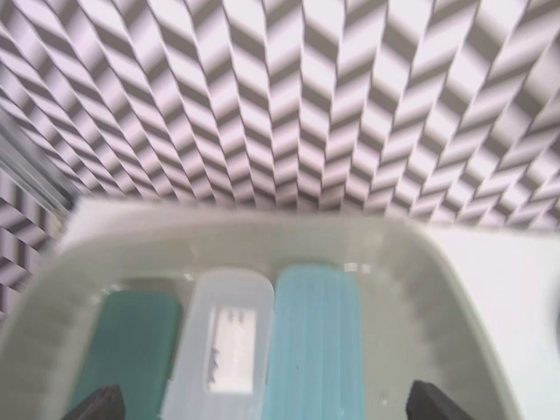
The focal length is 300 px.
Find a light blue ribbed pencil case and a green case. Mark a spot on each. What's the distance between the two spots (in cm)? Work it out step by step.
Light blue ribbed pencil case: pixel (315, 389), depth ≈ 25.2 cm
Green case: pixel (133, 344), depth ≈ 27.3 cm
Offset in the image plane ≈ 16.2 cm
Depth offset = 27.3 − 25.2 = 2.1 cm
Distance = √(offset in the image plane² + depth offset²) = √(16.2² + 2.1²) = 16.3 cm
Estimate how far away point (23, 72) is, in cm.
26.2
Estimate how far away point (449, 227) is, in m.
0.326
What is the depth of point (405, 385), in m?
0.249
